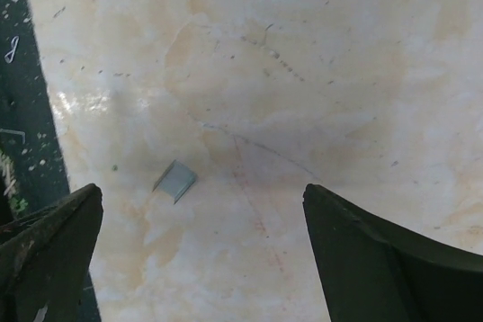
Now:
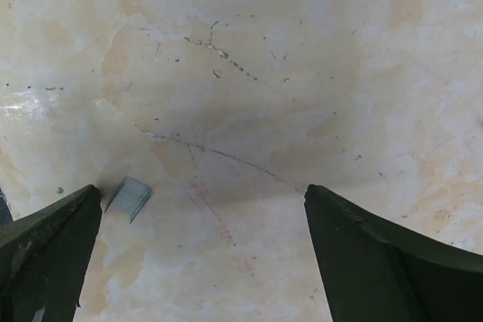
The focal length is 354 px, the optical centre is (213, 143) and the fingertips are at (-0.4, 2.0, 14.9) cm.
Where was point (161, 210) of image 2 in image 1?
[203, 195]
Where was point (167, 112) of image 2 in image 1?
[219, 104]
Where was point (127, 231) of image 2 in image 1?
[170, 212]
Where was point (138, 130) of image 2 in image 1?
[190, 118]
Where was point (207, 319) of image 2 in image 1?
[233, 308]
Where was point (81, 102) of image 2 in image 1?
[143, 89]
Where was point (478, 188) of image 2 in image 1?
out of view
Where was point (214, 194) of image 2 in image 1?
[253, 185]
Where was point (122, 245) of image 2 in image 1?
[164, 224]
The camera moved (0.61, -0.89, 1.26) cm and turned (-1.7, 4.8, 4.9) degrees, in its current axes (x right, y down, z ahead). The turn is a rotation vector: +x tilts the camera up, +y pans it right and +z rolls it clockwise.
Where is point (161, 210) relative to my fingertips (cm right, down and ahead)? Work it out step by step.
In image 1: (203, 195)
Lens distortion: small
Corrected for the turn = (203, 195) rotated by (1.7, -4.8, -4.9) degrees = (177, 187)
Parallax in y = 187 − 210 = -23 px
Pixels from centre = 187 − 143 = 44 px
Depth = (focal length × move down − pixels from centre × move ahead) / parallax = (354 × (-0.89) − 44 × 1.26) / (-23) = (-315.06 − 55.44) / (-23) = -370.5 / (-23) = 16.1 cm
Right of the camera = (x − centre x) × depth / focal length = (161 − 213) × 16.1 / 354 = -2.4 cm
Down from the camera = (y − centre y) × depth / focal length = (210 − 143) × 16.1 / 354 = 3.0 cm
Offset = (right, down, depth) − fingertips = (-2.4, 3.0, 16.1) − (-0.4, 2.0, 14.9) = (-2.0, 1.0, 1.2) cm
Is that point where the fingertips would close? maybe
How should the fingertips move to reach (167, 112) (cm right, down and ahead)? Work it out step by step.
In image 1: (219, 104)
Lens distortion: small
Corrected for the turn = (219, 104) rotated by (1.7, -4.8, -4.9) degrees = (185, 94)
Parallax in x = 185 − 167 = 18 px
Pixels from centre = 185 − 213 = -28 px
Depth = (focal length × move right − pixels from centre × move ahead) / parallax = (354 × 0.61 − (-28) × 1.26) / 18 = (215.94 − (-35.28)) / 18 = 251.22 / 18 = 14.0 cm
Right of the camera = (x − centre x) × depth / focal length = (167 − 213) × 14.0 / 354 = -1.8 cm
Down from the camera = (y − centre y) × depth / focal length = (112 − 143) × 14.0 / 354 = -1.2 cm
Offset = (right, down, depth) − fingertips = (-1.8, -1.2, 14.0) − (-0.4, 2.0, 14.9) = (-1.4, -3.2, -0.9) cm
Is that point where the fingertips would close? no
